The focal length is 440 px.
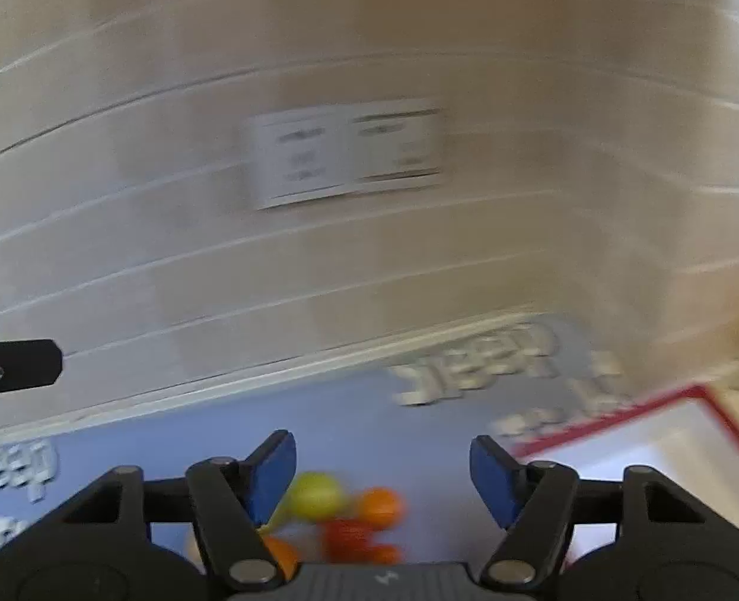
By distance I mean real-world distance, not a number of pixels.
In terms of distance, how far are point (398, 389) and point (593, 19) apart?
428mm

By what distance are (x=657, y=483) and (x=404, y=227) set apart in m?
0.383

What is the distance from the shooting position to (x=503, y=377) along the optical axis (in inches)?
17.81

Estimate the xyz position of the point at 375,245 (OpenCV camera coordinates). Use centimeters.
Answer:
(0.5, -5.4, 44.0)

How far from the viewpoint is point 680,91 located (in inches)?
10.25

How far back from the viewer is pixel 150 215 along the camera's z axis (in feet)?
1.174

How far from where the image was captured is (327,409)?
0.448 meters

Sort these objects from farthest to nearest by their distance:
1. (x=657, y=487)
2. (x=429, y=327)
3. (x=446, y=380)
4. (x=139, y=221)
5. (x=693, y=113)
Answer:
1. (x=429, y=327)
2. (x=446, y=380)
3. (x=139, y=221)
4. (x=693, y=113)
5. (x=657, y=487)

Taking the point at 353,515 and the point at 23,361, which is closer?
the point at 23,361

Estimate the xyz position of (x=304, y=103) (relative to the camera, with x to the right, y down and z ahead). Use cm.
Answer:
(-5.5, -16.7, 35.0)

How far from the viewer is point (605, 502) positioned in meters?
0.078

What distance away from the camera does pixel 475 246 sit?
0.475m

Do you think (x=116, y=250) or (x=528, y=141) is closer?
(x=116, y=250)

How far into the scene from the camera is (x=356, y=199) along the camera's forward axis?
1.341 feet

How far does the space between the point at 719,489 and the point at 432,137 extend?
443mm

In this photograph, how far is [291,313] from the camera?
0.451 m

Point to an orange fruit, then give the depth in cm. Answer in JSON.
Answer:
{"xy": [381, 506], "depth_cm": 33.2}

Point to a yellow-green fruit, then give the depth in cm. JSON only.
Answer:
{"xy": [313, 495], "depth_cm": 33.7}

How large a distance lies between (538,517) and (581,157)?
429 millimetres
